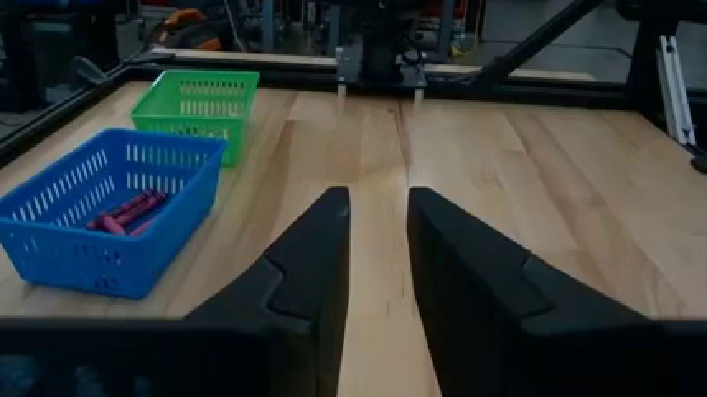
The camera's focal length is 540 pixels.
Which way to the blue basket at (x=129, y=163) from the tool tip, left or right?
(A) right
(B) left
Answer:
B
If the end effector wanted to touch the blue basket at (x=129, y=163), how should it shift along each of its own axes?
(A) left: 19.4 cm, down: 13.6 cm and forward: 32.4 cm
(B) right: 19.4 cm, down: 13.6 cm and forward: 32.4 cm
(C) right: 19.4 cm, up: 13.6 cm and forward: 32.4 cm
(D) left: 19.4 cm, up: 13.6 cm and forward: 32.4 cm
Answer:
A
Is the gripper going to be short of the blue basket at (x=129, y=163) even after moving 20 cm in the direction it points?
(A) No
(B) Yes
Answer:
B
